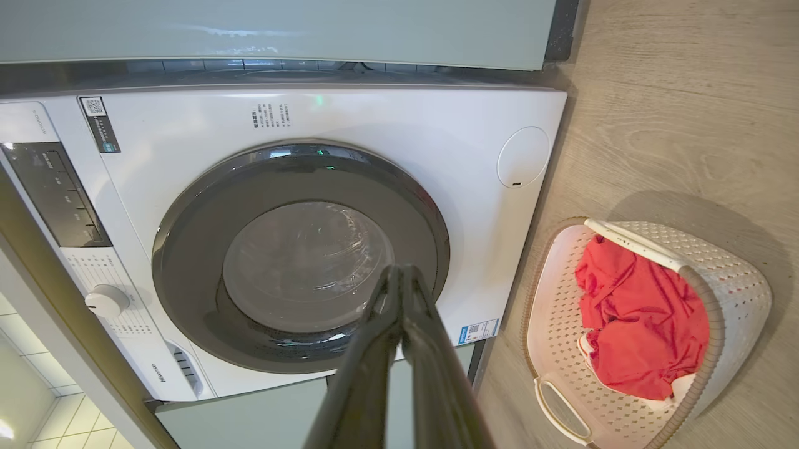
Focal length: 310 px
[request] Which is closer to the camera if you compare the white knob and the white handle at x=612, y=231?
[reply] the white handle
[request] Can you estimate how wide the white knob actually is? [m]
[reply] 0.053 m
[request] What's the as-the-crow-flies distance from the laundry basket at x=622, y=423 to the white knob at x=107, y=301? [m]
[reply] 0.767 m
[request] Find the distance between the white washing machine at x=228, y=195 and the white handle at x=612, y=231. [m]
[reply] 0.468 m
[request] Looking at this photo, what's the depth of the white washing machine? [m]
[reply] 0.416 m
